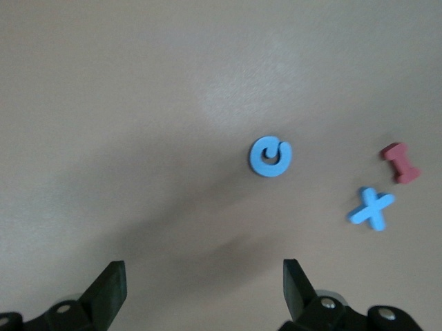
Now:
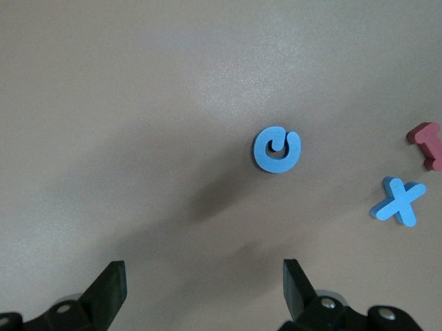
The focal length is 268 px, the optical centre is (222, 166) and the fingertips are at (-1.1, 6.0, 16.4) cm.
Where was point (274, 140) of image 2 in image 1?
[268, 148]
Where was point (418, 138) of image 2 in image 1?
[389, 155]
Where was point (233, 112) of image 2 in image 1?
[235, 121]
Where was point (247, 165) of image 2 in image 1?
[243, 169]
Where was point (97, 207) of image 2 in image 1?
[96, 206]
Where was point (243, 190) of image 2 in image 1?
[238, 190]
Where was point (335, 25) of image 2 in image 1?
[326, 54]
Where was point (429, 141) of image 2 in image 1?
[398, 158]
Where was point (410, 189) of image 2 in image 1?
[381, 198]
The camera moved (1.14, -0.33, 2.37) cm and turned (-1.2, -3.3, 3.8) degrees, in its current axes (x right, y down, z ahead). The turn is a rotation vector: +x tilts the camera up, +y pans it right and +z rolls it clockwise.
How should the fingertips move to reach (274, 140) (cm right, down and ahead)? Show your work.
Same point in image 1: (268, 148)
Lens distortion: small
With the camera's turn undone = (268, 148) rotated by (1.2, 3.3, -3.8) degrees = (283, 139)
Parallax in x = 283 − 274 = 9 px, too small to triangulate
Estimated depth ≈ 17.8 cm
Right of the camera = (x − centre x) × depth / focal length = (274 − 222) × 17.8 / 268 = 3.5 cm
Down from the camera = (y − centre y) × depth / focal length = (140 − 166) × 17.8 / 268 = -1.7 cm
Offset = (right, down, depth) − fingertips = (3.5, -1.7, 17.8) − (-1.1, 6.0, 16.4) = (4.6, -7.7, 1.4) cm
If I closed now, would that point be between the fingertips? no
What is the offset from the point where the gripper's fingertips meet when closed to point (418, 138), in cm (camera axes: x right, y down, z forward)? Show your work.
Same point in image 1: (389, 155)
Lens distortion: small
With the camera's turn undone = (389, 155) rotated by (1.2, 3.3, -3.8) degrees = (410, 137)
Parallax in x = 410 − 418 = -8 px, too small to triangulate
Estimated depth ≈ 17.5 cm
Right of the camera = (x − centre x) × depth / focal length = (418 − 222) × 17.5 / 268 = 12.8 cm
Down from the camera = (y − centre y) × depth / focal length = (138 − 166) × 17.5 / 268 = -1.8 cm
Offset = (right, down, depth) − fingertips = (12.8, -1.8, 17.5) − (-1.1, 6.0, 16.4) = (13.9, -7.8, 1.1) cm
If I closed now, would that point be between the fingertips? no
